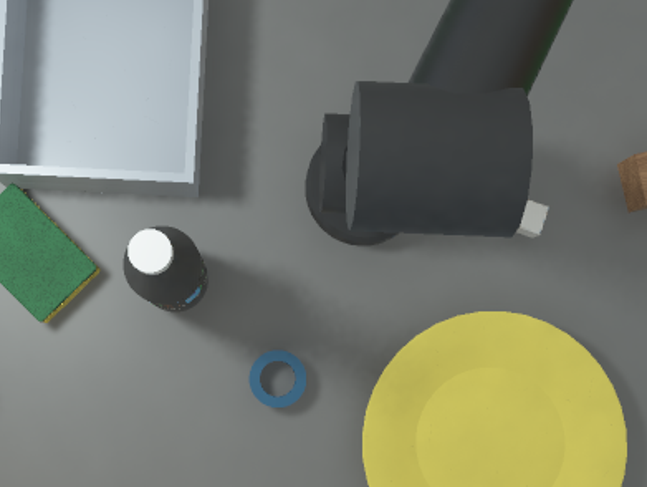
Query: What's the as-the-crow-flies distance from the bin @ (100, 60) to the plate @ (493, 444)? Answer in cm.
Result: 50.0
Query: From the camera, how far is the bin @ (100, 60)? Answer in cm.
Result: 96.7
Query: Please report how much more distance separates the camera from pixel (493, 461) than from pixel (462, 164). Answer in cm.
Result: 41.3
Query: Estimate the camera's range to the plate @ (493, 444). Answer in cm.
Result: 94.8
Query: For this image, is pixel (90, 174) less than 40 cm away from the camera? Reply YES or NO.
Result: NO
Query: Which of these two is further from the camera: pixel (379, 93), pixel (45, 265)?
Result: pixel (45, 265)
